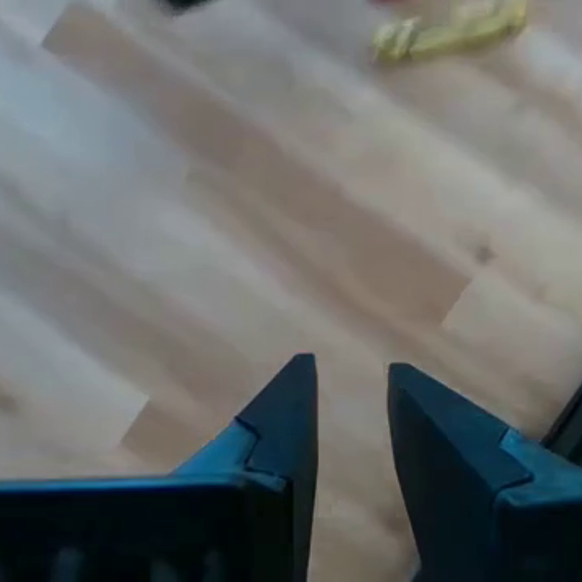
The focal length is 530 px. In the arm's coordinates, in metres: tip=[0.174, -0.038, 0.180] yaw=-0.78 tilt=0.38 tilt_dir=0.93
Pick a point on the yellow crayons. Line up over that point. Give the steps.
Yellow crayons: pixel (451, 33)
Going straight down, the gripper lands at: (351, 330)
Offset right in the image ≈ 0.058 m
Offset up in the image ≈ 0.174 m
Image right, in the arm's axes = (cos(yaw), sin(yaw)) = (cos(-0.78), sin(-0.78)) = (0.711, -0.703)
Image up, in the arm's axes = (-sin(yaw), cos(yaw)) = (0.703, 0.711)
Move = offset right × image right + offset up × image up = 0.058 × (0.711, -0.703) + 0.174 × (0.703, 0.711) = (0.164, 0.083) m
Target = tip + move = (0.174, -0.038) + (0.164, 0.083) = (0.338, 0.045) m
Length of the move = √(0.164² + 0.083²) = 0.184 m
Already lined up (within 0.02 m)? 0.184 ≥ 0.02, so no
